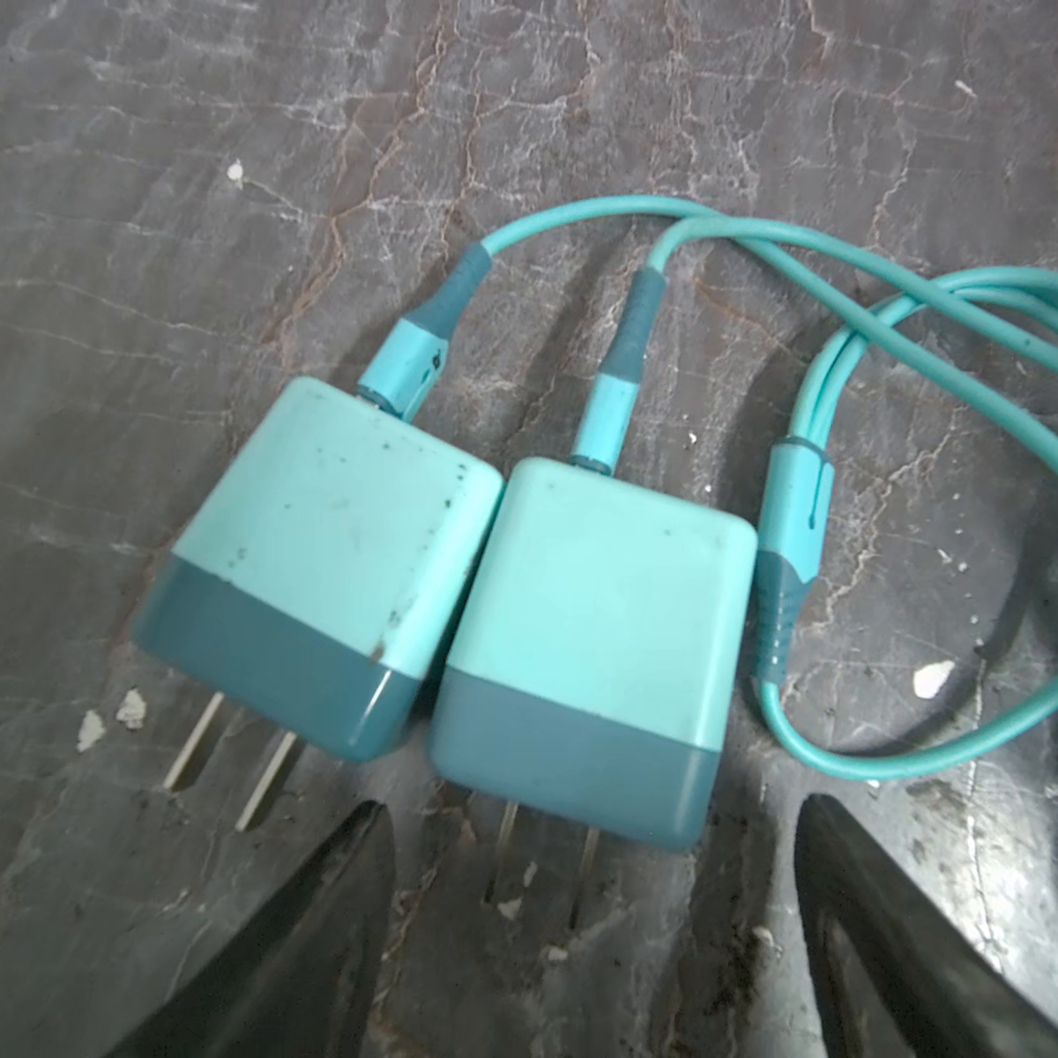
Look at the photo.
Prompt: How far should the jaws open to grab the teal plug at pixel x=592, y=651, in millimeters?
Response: ~40 mm

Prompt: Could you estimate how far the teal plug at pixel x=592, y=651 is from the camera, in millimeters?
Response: ~84 mm

